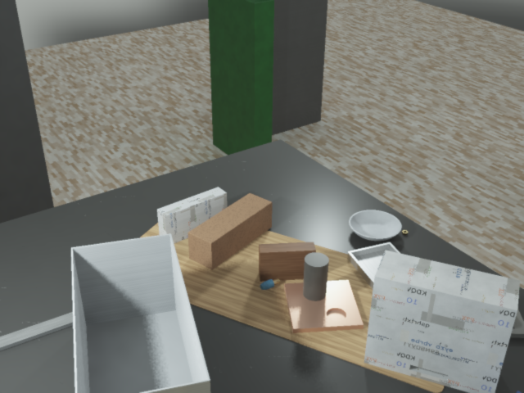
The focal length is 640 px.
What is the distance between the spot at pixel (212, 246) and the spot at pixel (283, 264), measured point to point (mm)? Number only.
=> 126
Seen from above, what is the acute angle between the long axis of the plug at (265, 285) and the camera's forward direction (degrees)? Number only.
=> 58
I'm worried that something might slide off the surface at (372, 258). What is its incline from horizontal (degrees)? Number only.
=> 0
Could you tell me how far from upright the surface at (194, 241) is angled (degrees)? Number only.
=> 1
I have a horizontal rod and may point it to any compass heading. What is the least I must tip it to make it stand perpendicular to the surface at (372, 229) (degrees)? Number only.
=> 90
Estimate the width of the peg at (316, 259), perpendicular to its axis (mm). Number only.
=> 39
